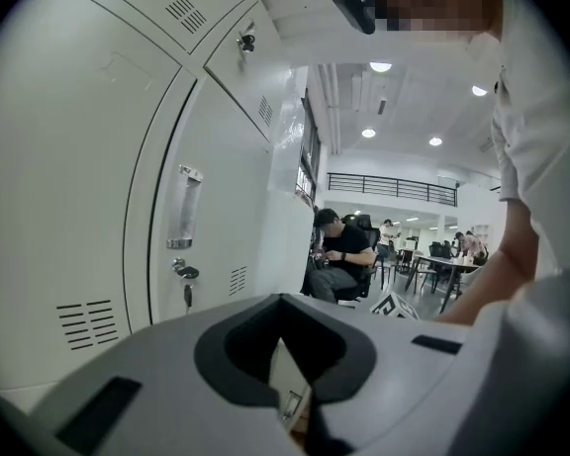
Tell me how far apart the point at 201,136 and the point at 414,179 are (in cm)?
714.9

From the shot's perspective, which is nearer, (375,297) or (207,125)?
(207,125)

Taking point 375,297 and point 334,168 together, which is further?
point 334,168

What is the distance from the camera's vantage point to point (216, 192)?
9.10 inches

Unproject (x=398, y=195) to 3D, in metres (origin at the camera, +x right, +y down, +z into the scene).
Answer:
(4.436, -1.248, 5.012)

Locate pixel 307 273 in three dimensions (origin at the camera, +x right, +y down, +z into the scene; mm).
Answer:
(176, 358, 1143)

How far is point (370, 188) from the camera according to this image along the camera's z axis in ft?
17.751

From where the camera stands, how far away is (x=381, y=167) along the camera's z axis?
5190 mm

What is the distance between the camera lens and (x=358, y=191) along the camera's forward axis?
558.1 cm

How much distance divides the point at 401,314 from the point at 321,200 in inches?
221.20

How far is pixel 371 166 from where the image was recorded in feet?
17.483

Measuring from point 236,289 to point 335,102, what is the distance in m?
5.039

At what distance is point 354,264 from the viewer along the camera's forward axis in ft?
4.150

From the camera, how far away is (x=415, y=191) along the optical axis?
474.3 centimetres

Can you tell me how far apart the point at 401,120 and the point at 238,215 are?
19.350ft

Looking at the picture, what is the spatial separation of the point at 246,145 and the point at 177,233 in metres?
0.230

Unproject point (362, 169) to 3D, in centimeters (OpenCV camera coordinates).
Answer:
(316.6, -234.9, 546.5)

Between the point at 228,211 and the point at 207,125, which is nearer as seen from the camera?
the point at 207,125

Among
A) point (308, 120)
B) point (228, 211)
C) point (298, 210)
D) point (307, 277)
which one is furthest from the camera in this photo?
point (308, 120)

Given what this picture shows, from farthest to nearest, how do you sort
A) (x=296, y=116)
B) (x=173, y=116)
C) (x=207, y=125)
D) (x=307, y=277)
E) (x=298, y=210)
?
(x=307, y=277)
(x=296, y=116)
(x=298, y=210)
(x=207, y=125)
(x=173, y=116)

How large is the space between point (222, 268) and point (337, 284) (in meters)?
1.088

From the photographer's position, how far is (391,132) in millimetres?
4042

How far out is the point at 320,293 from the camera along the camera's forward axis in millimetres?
1058
